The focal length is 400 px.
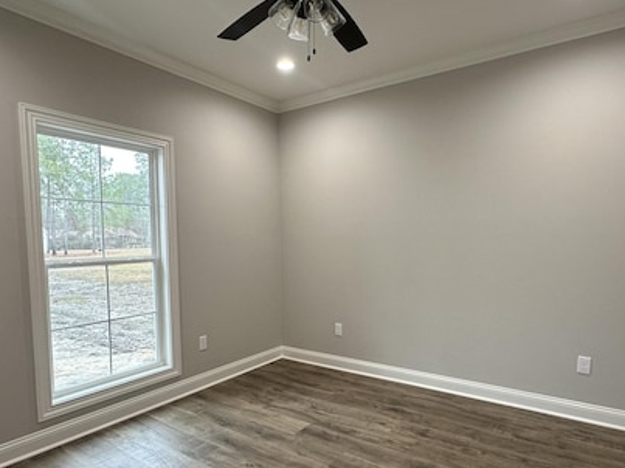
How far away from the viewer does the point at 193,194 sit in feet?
11.5

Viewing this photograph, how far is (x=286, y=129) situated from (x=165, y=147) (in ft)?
4.85

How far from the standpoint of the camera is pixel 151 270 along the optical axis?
3.29 meters

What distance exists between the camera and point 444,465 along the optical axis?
2221mm

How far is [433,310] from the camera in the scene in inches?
133

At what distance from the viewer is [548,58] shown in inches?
115

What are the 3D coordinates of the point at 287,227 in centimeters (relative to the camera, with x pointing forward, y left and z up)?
(435, 27, 6)

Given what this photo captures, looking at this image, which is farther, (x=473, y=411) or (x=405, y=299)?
(x=405, y=299)

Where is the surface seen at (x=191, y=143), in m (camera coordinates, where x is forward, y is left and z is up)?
(3.49, 1.04, 0.76)

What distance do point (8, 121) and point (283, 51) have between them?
1896 millimetres

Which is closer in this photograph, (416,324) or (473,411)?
(473,411)

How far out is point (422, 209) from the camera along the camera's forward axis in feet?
11.3

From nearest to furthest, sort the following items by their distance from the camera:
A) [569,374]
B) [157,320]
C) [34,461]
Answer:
[34,461]
[569,374]
[157,320]

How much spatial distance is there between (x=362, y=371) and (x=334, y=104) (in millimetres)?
2626

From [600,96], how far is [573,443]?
7.54ft

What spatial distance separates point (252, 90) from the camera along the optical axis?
400 cm

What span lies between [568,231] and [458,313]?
1.01 meters

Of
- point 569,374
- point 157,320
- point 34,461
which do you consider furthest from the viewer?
point 157,320

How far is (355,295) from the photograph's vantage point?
3.83 meters

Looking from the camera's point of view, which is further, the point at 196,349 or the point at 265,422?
the point at 196,349

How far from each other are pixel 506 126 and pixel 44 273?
3.41 meters

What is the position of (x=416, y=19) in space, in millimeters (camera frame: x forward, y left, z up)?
(2724, -688, 1404)

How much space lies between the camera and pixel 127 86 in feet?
9.96
